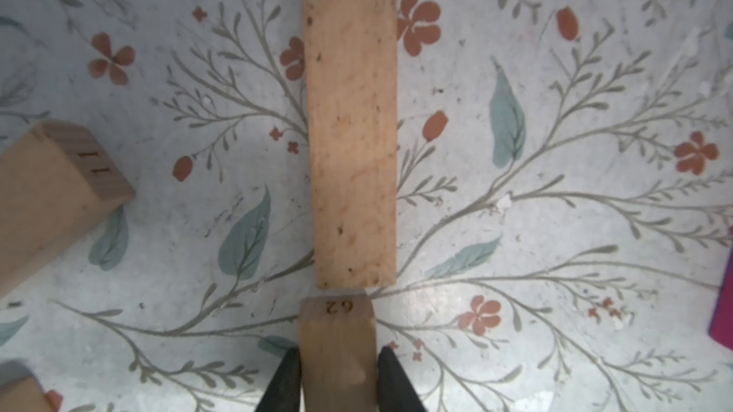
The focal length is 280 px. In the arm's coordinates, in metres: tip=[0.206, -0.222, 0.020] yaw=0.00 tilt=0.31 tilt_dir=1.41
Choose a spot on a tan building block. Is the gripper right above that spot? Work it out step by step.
Tan building block: at (338, 378)
Spot straight below the gripper: (337, 361)
Error right in the picture ~ 0.000 m
Error up in the picture ~ 0.004 m
Picture right, in the arm's axes = (cos(yaw), sin(yaw)) = (cos(0.00), sin(0.00)) = (1.000, 0.000)
Picture up, in the arm's axes = (-sin(yaw), cos(yaw)) = (0.000, 1.000)
Move = error right * picture right + error up * picture up = 0.000 * (1.000, 0.000) + 0.004 * (0.000, 1.000) = (0.000, 0.004) m
Goal = tip + move = (0.206, -0.222) + (0.000, 0.004) = (0.206, -0.218) m
Length of the move = sqrt(0.000**2 + 0.004**2) = 0.004 m
Lined up (within 0.02 m)? 0.004 < 0.02, so yes
